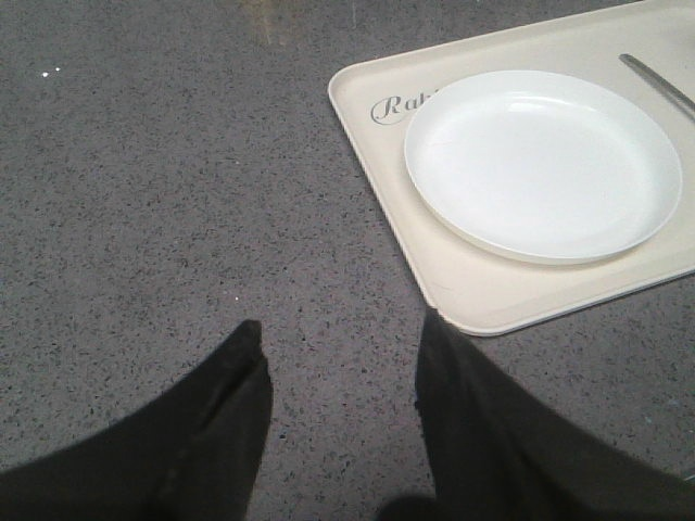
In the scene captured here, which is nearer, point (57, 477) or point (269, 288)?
point (57, 477)

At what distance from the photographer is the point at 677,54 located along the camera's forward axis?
467 millimetres

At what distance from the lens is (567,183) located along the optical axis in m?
0.376

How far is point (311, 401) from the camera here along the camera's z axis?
0.289 meters

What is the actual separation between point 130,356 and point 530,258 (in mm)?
246

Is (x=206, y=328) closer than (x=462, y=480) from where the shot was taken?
No

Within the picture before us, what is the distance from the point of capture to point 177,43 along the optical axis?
51.0cm

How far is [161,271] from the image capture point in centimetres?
34.6

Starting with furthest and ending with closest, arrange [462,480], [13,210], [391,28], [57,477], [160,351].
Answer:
[391,28], [13,210], [160,351], [462,480], [57,477]

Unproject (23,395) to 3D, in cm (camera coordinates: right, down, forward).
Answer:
(-18.1, 8.9, 29.8)

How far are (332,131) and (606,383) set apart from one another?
0.260m

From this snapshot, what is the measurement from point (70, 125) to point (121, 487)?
17.60 inches

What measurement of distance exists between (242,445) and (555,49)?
48.1 centimetres

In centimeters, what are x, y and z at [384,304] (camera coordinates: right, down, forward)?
(2.2, 4.2, 32.5)

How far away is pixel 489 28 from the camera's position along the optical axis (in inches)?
19.93

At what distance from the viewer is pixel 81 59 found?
1.636 feet

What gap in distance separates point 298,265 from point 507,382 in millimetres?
262

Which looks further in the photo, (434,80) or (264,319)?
(434,80)

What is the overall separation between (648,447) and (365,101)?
0.311 meters

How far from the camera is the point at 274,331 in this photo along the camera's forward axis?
31.6 cm

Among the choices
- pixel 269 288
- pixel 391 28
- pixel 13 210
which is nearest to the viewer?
pixel 269 288

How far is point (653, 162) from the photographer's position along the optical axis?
0.375 metres

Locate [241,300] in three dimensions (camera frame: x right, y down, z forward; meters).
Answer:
(-0.066, 0.040, 0.330)
